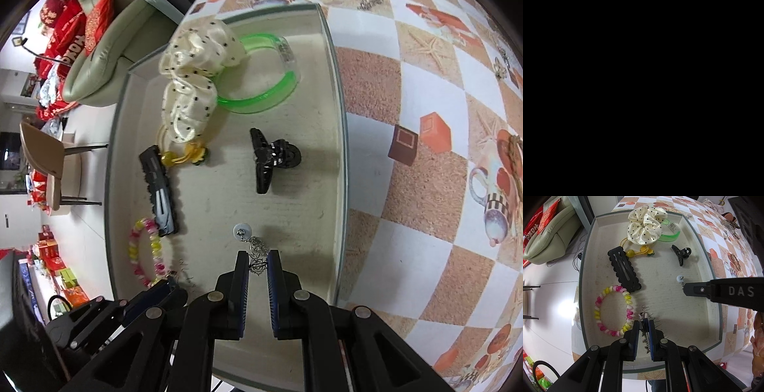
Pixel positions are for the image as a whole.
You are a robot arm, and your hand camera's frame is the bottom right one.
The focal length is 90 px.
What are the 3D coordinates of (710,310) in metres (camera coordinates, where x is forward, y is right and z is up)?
(0.141, 0.122, -0.021)

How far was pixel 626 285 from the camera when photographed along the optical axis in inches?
5.22

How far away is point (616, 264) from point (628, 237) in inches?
2.19

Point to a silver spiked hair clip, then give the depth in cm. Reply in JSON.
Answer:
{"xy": [645, 336], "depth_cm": 12.6}

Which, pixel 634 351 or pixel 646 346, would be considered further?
pixel 646 346

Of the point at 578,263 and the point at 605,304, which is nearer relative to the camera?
the point at 605,304

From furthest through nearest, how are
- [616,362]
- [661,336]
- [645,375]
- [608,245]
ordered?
1. [608,245]
2. [645,375]
3. [661,336]
4. [616,362]

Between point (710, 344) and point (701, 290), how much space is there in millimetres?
102

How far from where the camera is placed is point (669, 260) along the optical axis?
0.15 metres

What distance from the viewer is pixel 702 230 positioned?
18.2 centimetres

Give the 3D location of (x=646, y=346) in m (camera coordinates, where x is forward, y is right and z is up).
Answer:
(0.128, 0.004, -0.072)

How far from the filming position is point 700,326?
0.14m

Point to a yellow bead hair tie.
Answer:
[637,252]

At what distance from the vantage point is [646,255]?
0.15 m

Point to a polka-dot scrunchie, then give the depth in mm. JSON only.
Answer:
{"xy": [645, 229], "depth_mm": 122}

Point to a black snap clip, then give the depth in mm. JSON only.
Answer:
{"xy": [624, 268], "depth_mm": 134}

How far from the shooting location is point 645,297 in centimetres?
13.8

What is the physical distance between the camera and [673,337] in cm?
13.5

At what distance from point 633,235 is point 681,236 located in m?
0.11

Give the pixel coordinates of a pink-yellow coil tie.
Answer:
(613, 312)

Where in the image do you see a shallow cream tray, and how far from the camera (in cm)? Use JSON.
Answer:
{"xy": [696, 316], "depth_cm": 14.3}

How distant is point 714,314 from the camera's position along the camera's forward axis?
0.427 ft

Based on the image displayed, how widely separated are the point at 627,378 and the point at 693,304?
0.18m
